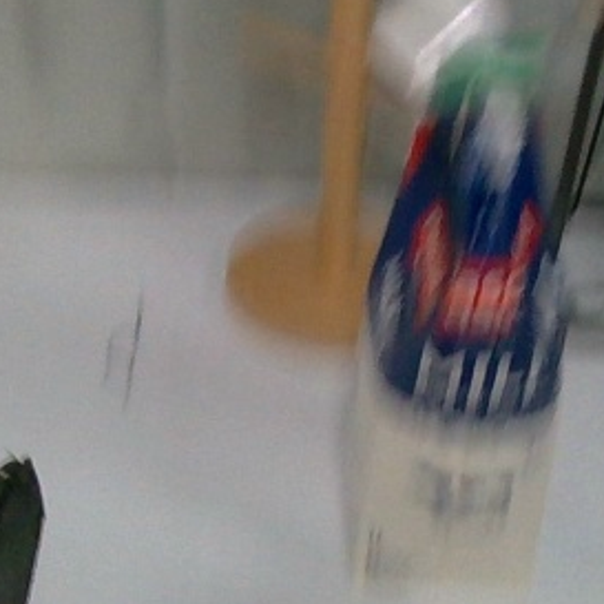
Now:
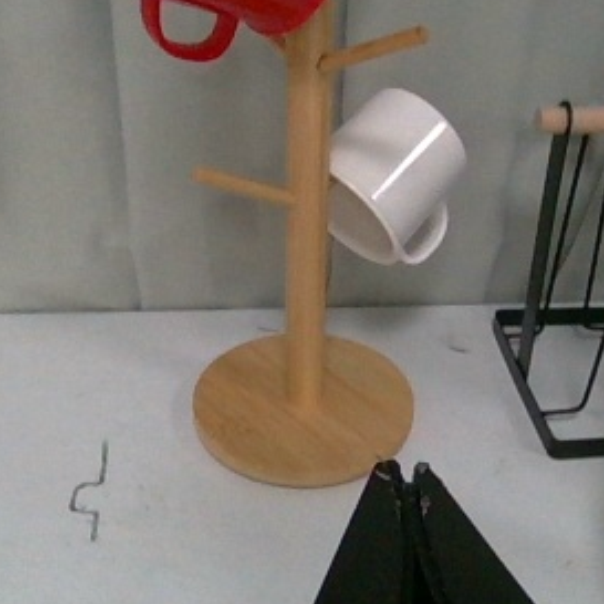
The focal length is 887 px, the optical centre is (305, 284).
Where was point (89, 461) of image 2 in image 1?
[125, 312]
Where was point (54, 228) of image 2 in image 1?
[95, 87]
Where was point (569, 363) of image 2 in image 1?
[600, 243]
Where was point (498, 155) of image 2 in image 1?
[543, 31]
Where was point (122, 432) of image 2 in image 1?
[157, 286]
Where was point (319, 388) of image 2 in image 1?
[351, 252]
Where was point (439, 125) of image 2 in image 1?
out of view
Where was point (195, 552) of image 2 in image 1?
[225, 396]
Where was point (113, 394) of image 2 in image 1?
[149, 252]
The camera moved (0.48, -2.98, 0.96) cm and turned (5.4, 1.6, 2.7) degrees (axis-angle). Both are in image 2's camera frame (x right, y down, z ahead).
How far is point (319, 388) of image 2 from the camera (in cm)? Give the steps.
In image 1: (351, 252)
Lens distortion: small
With the camera's turn undone = (351, 252) rotated by (-5.4, -1.6, -2.7) degrees = (327, 334)
Parallax in y = 334 - 388 = -54 px
Pixels from centre = 334 - 284 = 50 px
Depth = (focal length · move down - pixels from centre · move ahead) / parallax = (887 · (-2.98) - 50 · 0.96) / (-54) = (-2643.26 - 48) / (-54) = -2691.26 / (-54) = 49.8 cm
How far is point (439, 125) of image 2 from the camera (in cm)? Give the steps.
In image 1: out of view, so can't triangulate
Estimated depth ≈ 45.3 cm
